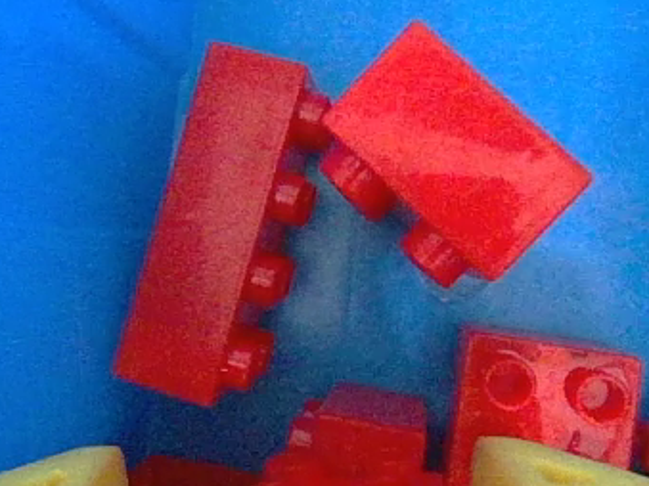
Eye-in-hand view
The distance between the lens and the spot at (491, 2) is 0.16 metres.
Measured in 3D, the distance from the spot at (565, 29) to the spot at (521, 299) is 0.06 metres.
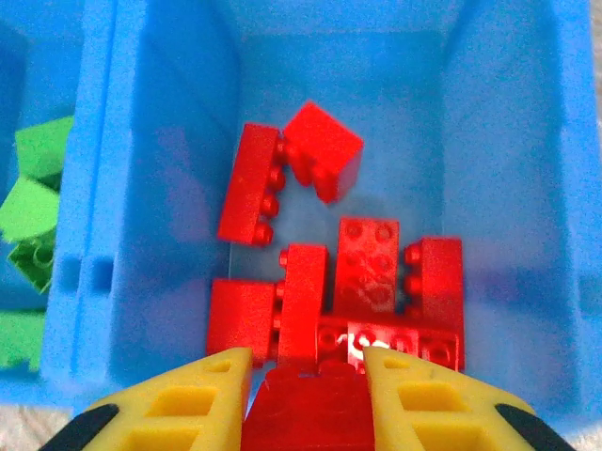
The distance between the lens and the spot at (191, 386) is 0.07 metres.
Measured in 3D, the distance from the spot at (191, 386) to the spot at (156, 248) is 0.08 metres.
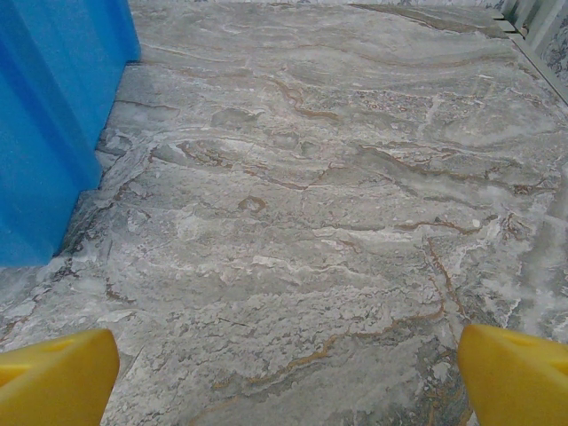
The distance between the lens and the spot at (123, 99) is 0.25 metres.
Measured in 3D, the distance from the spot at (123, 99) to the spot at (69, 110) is 0.09 metres.
